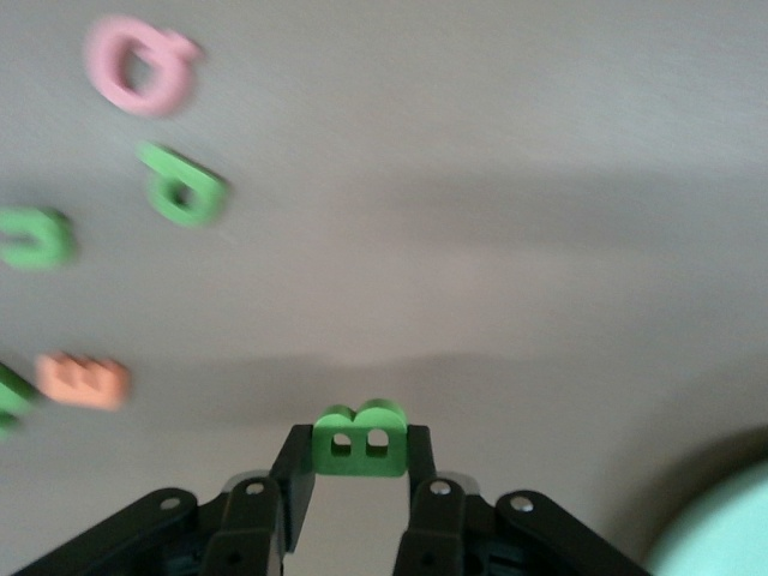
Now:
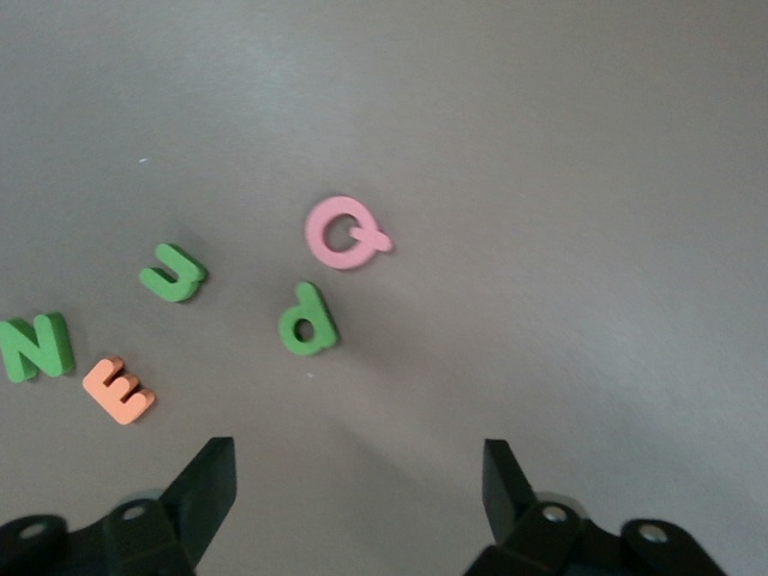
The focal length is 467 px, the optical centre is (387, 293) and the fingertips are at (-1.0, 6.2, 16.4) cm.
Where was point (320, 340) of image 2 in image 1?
[206, 194]
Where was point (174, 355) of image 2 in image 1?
[101, 312]
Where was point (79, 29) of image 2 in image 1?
out of view
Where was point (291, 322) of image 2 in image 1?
[164, 197]
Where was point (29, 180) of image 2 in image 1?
out of view
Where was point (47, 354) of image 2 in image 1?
out of view
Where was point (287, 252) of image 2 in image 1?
[104, 131]
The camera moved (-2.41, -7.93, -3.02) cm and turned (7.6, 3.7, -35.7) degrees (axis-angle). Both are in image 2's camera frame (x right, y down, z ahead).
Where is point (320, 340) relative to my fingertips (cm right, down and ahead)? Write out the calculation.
Match in image 1: (206, 194)
Lens distortion: small
With the camera's turn undone = (206, 194) rotated by (-7.6, -3.7, 35.7) degrees = (252, 158)
Shift in y = 158 − 340 = -182 px
Pixels from centre = 158 − 293 = -135 px
Depth = (focal length × move down − pixels from centre × move ahead) ÷ shift = (467 × (-7.93) − (-135) × (-3.02)) ÷ (-182) = (-3703.31 − 407.7) ÷ (-182) = -4111.01 ÷ (-182) = 22.6 cm
Right of the camera = (x − centre x) × depth ÷ focal length = (320 − 387) × 22.6 ÷ 467 = -3.2 cm
Down from the camera = (y − centre y) × depth ÷ focal length = (340 − 293) × 22.6 ÷ 467 = 2.3 cm
From the fingertips = (right, down, depth) − fingertips = (-3.2, 2.3, 22.6) − (-1.0, 6.2, 16.4) = (-2.2, -3.9, 6.2) cm
Between the fingers? no
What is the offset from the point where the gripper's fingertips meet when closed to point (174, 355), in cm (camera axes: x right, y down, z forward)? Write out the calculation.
Match in image 1: (101, 312)
Lens distortion: small
With the camera's turn undone = (101, 312) rotated by (-7.6, -3.7, 35.7) degrees = (89, 186)
Shift in y = 186 − 355 = -169 px
Pixels from centre = 186 − 293 = -107 px
Depth = (focal length × move down − pixels from centre × move ahead) ÷ shift = (467 × (-7.93) − (-107) × (-3.02)) ÷ (-169) = (-3703.31 − 323.14) ÷ (-169) = -4026.45 ÷ (-169) = 23.8 cm
Right of the camera ≈ -11.0 cm
Down from the camera ≈ 3.2 cm
From the fingertips = (right, down, depth) − fingertips = (-11.0, 3.2, 23.8) − (-1.0, 6.2, 16.4) = (-10.0, -3.0, 7.4) cm
Between the fingers? no
